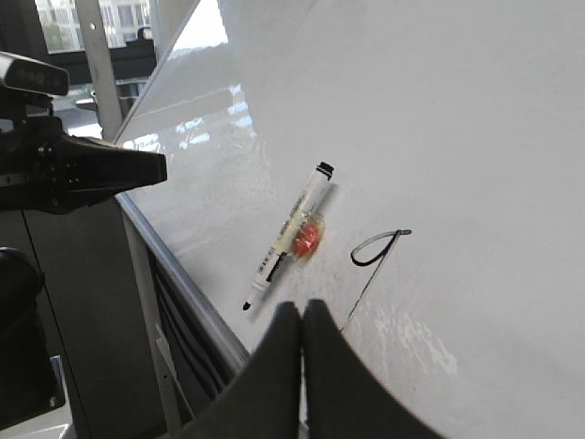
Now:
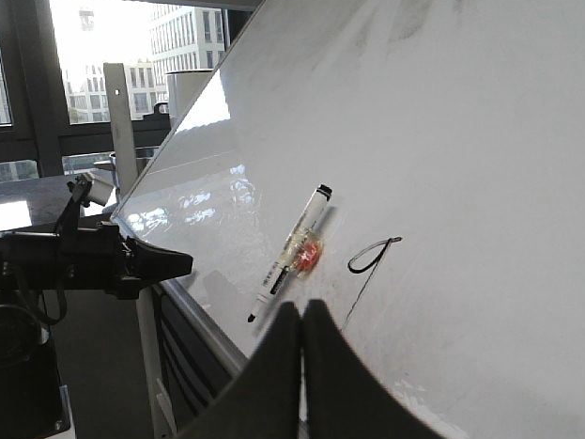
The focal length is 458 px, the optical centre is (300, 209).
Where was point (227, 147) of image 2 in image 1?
[217, 96]
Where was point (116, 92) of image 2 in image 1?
[92, 27]
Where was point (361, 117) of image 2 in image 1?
[366, 76]
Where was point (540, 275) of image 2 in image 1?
[570, 299]
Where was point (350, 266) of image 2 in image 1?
[353, 257]
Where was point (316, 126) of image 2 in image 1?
[315, 82]
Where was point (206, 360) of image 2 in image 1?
[202, 334]
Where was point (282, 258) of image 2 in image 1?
[278, 244]
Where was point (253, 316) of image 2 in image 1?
[248, 304]
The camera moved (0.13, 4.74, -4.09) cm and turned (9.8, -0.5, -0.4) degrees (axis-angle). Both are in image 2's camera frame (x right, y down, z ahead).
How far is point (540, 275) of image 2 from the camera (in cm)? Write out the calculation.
Same point in image 1: (570, 299)
Lens distortion: small
With the camera's turn undone = (570, 299) rotated by (-9.8, 0.5, 0.4) degrees = (588, 387)
Parallax in y = 387 - 275 = 112 px
Pixels from centre = 387 - 209 = 178 px
Depth = (focal length · move down - pixels from centre · move ahead) / parallax = (458 · 4.74 - 178 · (-4.09)) / 112 = (2170.92 - (-728.02)) / 112 = 2898.94 / 112 = 25.9 cm
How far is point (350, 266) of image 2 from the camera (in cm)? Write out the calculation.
Same point in image 1: (353, 257)
Lens distortion: small
With the camera's turn undone = (353, 257) rotated by (-9.8, 0.5, 0.4) degrees = (358, 339)
Parallax in y = 339 - 266 = 73 px
Pixels from centre = 339 - 209 = 130 px
Depth = (focal length · move down - pixels from centre · move ahead) / parallax = (458 · 4.74 - 130 · (-4.09)) / 73 = (2170.92 - (-531.7)) / 73 = 2702.62 / 73 = 37.0 cm
